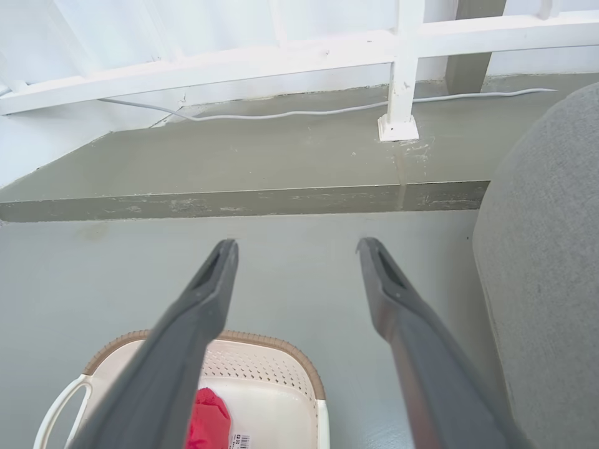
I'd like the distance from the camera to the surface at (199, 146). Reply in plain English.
Measured from the camera, the surface at (199, 146) is 27.5 in away.
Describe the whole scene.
Two grey gripper fingers reach over a grey floor, with a cream basket holding a red cloth at the lower left. A rounded grey upholstered item stands on the right. At the back, a white railing stands on a raised ledge with a pale cable running along it.
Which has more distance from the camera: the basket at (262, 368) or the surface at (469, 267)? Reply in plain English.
Of the surface at (469, 267) and the basket at (262, 368), the one sitting further away is the surface at (469, 267).
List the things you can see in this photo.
Gripper fingers, basket, red cloth, grey upholstered item, white railing, cable
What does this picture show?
A gripper's view of a cream basket with a red cloth inside, on a grey floor beside a grey upholstered item and in front of a white railing.
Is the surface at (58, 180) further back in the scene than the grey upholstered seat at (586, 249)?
Yes
